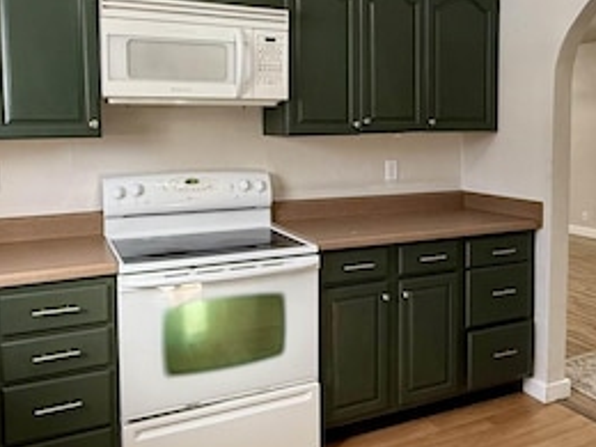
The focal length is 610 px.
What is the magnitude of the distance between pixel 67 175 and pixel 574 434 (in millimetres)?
2555

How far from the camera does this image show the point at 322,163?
325 cm

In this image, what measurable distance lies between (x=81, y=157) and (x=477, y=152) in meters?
2.12

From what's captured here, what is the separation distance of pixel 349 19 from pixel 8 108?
4.95ft

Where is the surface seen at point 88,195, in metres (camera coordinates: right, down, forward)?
(-0.91, -0.14, 2.83)

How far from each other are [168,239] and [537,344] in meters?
1.92

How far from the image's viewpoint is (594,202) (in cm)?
708

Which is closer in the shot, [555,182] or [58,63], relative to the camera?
[58,63]

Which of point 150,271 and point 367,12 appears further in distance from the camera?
point 367,12

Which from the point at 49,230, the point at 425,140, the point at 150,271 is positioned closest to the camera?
the point at 150,271

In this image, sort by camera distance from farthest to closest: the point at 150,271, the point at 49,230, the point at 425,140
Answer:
the point at 425,140 → the point at 49,230 → the point at 150,271

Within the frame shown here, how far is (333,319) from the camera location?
270 cm

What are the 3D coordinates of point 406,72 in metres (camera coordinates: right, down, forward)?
(0.57, -0.78, 3.00)

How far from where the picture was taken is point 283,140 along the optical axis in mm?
3132

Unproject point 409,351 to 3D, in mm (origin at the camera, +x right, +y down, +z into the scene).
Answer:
(536, 582, 2871)

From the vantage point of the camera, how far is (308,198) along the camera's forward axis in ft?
10.6

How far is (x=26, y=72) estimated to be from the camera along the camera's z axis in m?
2.39

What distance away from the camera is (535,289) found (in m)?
3.10

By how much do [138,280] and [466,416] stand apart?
5.69 feet

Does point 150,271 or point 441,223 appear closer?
point 150,271

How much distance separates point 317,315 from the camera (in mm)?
2620

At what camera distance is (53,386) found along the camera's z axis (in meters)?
2.31

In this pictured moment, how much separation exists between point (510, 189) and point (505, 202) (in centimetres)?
8
